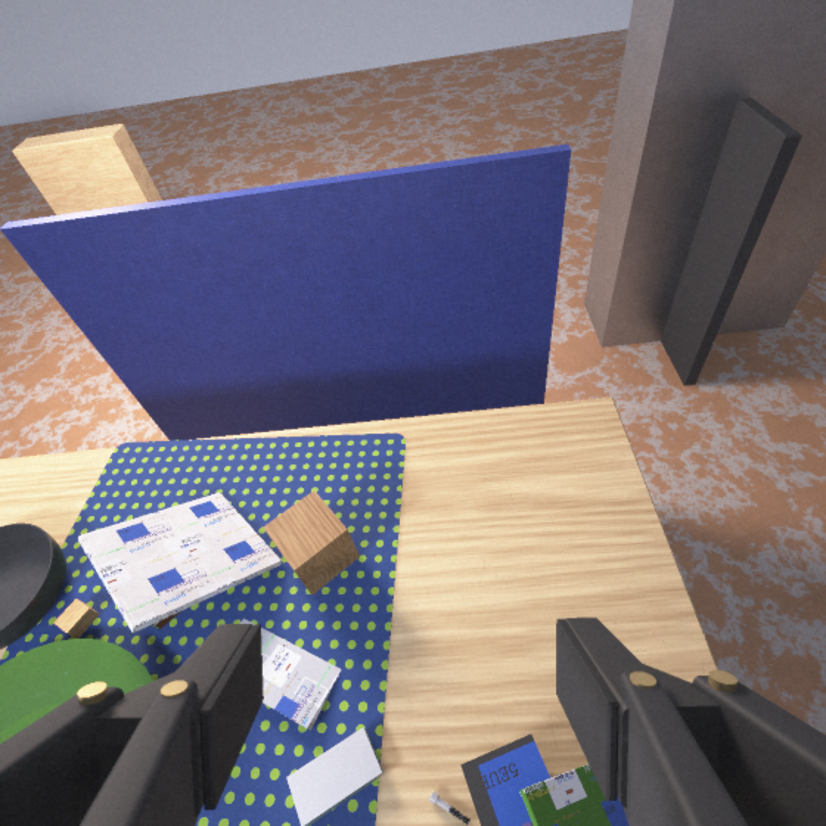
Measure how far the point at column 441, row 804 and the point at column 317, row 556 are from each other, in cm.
21.0
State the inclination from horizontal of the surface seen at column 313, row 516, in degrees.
0
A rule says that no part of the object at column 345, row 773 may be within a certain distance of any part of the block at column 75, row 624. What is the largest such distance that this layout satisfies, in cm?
25.8
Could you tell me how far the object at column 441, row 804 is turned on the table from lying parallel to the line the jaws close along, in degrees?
31
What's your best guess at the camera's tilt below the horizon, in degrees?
49
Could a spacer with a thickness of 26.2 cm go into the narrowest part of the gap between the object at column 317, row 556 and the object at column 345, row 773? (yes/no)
no
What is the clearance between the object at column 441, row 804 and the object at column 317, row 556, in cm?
19.2
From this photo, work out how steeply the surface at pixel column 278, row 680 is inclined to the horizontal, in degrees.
12
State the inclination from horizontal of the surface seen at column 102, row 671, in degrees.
16
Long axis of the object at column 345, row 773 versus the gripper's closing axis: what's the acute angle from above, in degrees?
28
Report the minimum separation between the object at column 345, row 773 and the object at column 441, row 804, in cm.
3.8
